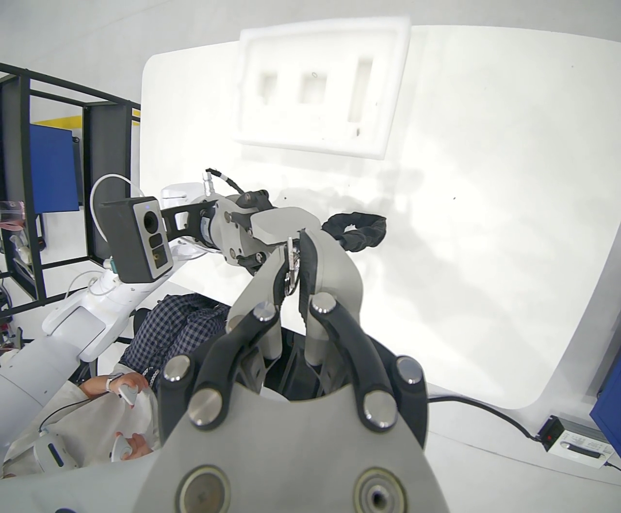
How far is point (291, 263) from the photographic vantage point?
11.9 centimetres

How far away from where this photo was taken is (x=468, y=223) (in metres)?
0.364

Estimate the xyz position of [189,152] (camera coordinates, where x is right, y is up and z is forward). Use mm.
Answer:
(-274, 229, 554)

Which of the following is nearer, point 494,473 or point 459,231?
point 459,231

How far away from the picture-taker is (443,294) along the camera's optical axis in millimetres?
395

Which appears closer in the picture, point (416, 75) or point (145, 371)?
point (416, 75)

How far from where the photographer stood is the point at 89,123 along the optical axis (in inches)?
38.15

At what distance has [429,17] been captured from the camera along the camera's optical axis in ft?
2.546

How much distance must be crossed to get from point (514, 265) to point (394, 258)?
0.184 metres

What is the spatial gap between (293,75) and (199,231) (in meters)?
0.337

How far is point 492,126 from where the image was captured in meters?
0.329

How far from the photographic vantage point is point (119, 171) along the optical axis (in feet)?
3.089

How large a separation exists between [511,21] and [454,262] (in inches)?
38.63

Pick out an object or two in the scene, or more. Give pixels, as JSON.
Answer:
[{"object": "small silver key", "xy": [290, 274]}, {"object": "cable", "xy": [510, 416]}]

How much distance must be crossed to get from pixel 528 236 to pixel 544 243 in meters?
0.026

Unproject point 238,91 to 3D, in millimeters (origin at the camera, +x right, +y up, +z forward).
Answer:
(-124, 305, 442)

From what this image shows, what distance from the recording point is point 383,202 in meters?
0.411

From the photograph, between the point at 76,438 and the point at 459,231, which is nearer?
the point at 459,231
